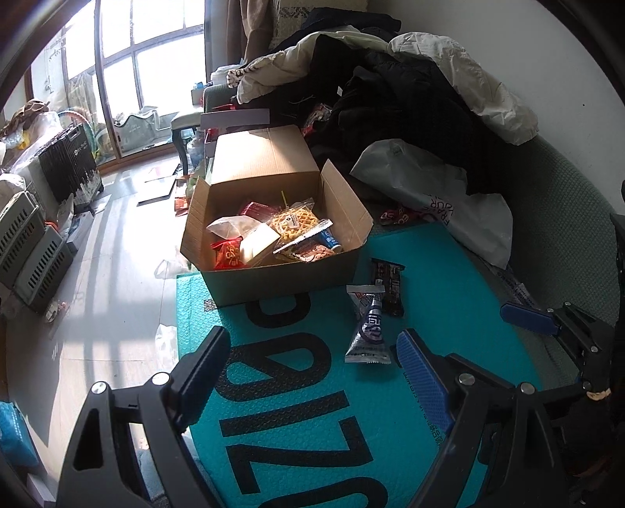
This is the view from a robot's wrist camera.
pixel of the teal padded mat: (313, 430)
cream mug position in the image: not in this picture
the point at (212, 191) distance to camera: 44.8 cm
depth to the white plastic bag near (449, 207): 48.2 cm
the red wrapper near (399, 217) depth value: 51.2 cm
